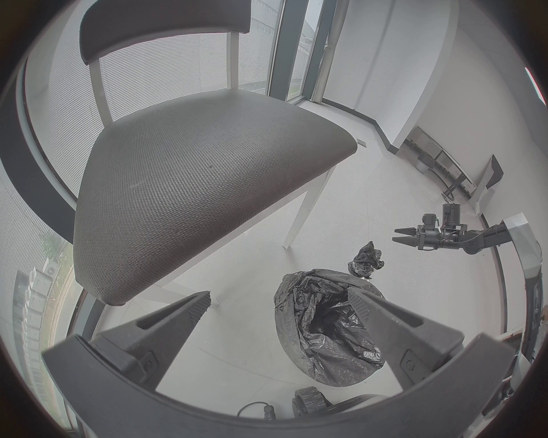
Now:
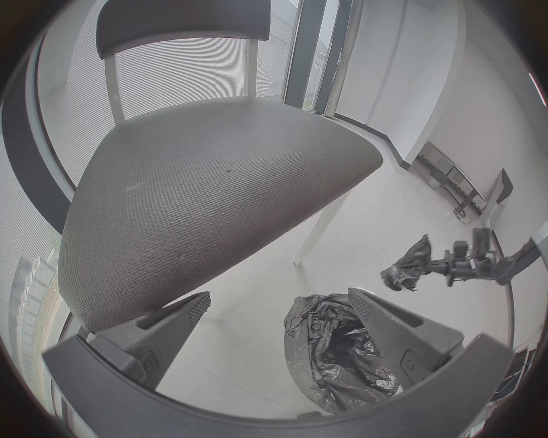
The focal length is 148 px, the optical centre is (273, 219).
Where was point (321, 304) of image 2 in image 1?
[304, 278]
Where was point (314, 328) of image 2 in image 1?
[300, 300]
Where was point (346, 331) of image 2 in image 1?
[331, 305]
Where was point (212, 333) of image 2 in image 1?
[210, 317]
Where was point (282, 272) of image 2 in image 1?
[272, 255]
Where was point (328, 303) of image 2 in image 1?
[311, 277]
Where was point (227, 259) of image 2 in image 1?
[212, 233]
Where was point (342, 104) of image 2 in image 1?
[329, 89]
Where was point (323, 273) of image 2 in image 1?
[311, 255]
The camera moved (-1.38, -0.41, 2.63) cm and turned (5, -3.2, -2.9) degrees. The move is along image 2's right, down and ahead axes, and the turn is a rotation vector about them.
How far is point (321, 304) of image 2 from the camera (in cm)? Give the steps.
In image 1: (304, 278)
Lens distortion: too large to triangulate
Depth by eye ≈ 22.0 cm
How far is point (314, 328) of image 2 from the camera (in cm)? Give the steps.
In image 1: (300, 300)
Lens distortion: too large to triangulate
Depth by eye ≈ 20.2 cm
